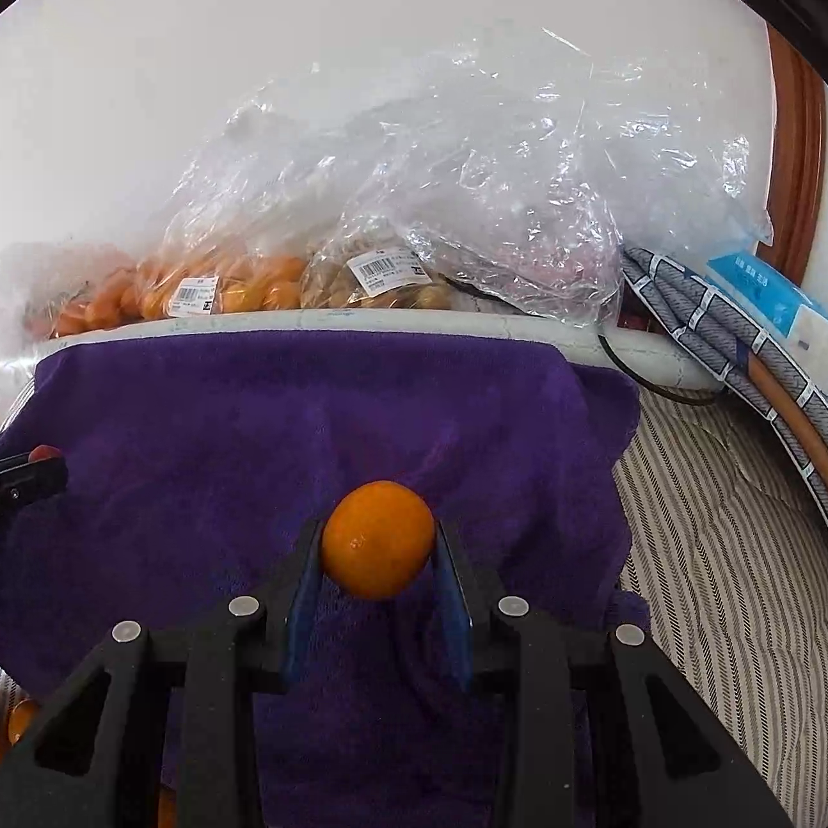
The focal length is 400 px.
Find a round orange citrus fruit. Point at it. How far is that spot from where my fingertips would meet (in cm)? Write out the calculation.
Where the fingertips would meet: pixel (381, 540), depth ~ 12.9 cm
Round orange citrus fruit: pixel (378, 539), depth ~ 10.2 cm
Forward = object depth - fingertip depth = 10.2 - 12.9 = -2.7 cm
Right of the fingertips ~ -0.1 cm
Down from the fingertips ~ -0.8 cm
Straight-line distance = sqrt(forward**2 + right**2 + down**2) = sqrt((-2.7)**2 + (-0.1)**2 + (-0.8)**2) = 2.8 cm
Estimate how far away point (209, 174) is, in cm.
27.8
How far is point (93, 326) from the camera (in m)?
0.290
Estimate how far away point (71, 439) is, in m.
0.203
